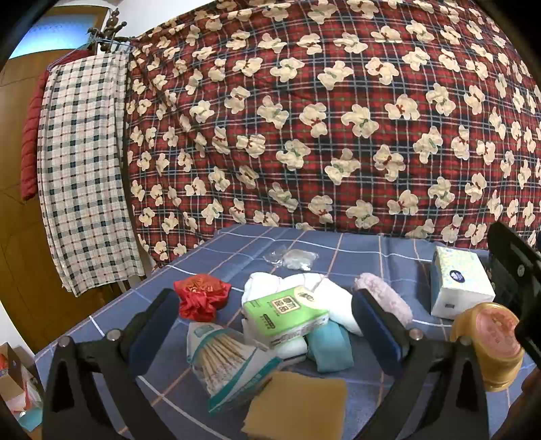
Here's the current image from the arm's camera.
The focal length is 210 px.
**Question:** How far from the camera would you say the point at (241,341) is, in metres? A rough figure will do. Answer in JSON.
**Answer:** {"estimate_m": 0.15}

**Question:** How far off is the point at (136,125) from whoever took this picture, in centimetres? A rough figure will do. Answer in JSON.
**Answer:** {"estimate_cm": 60}

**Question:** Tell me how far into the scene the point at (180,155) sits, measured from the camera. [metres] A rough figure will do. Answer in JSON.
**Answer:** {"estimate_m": 0.60}

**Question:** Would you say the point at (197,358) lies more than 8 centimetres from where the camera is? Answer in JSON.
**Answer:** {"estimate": true}

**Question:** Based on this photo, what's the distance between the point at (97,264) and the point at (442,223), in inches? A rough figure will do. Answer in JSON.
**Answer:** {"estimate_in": 45}

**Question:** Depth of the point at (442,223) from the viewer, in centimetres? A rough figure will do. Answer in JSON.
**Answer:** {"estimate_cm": 35}

